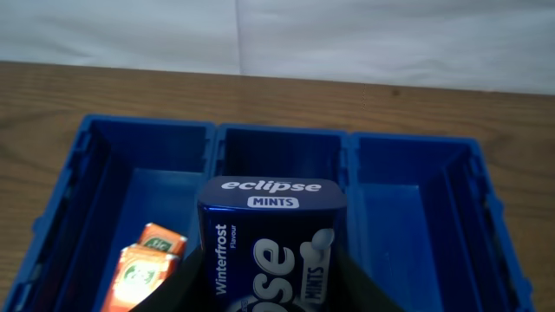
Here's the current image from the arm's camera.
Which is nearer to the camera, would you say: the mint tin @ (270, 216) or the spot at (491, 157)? mint tin @ (270, 216)
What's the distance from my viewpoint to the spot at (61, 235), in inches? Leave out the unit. 7.0
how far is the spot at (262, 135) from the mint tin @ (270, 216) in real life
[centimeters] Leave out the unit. 15.3
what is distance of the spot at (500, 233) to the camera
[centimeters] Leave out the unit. 18.2
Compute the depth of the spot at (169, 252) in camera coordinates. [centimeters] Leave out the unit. 20.4
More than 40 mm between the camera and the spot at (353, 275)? yes
